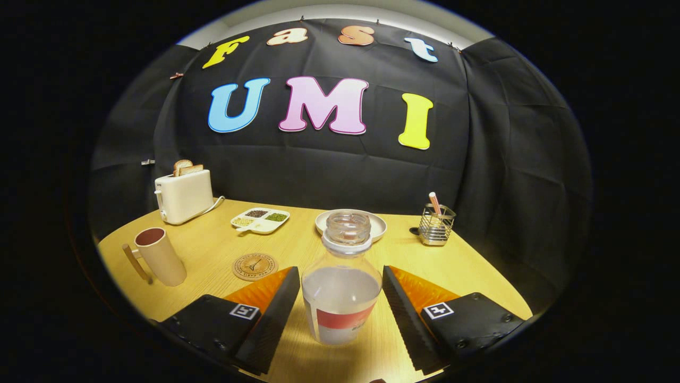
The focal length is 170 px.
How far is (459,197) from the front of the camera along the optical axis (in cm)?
72.2

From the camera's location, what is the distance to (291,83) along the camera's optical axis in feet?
1.797

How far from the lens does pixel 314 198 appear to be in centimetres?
67.4

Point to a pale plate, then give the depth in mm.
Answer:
(378,223), 493 mm

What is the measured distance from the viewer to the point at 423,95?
583mm

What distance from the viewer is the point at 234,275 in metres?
0.234

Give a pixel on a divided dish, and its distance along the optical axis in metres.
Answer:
[261, 219], 0.463 metres

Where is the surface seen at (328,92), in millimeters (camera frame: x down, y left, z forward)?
(-486, 65, 570)

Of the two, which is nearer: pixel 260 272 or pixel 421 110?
pixel 260 272

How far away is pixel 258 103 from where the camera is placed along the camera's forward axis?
56.5cm

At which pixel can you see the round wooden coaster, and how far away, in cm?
(255, 267), 26.8 cm

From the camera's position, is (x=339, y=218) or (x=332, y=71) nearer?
(x=339, y=218)

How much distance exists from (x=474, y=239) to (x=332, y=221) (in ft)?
2.829

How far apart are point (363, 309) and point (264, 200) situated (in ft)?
2.205

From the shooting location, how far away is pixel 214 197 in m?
0.660

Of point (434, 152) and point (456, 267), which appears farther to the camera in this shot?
point (434, 152)

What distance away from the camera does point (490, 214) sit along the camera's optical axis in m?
0.588

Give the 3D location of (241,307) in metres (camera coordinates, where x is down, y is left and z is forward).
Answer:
(0.068, 0.056, 0.064)

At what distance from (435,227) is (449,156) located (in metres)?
0.454

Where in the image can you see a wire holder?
[436, 225]

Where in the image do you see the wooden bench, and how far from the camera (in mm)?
[212,250], 292 mm

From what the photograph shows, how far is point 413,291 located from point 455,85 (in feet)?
3.345

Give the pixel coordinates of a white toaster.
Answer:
[183, 196]
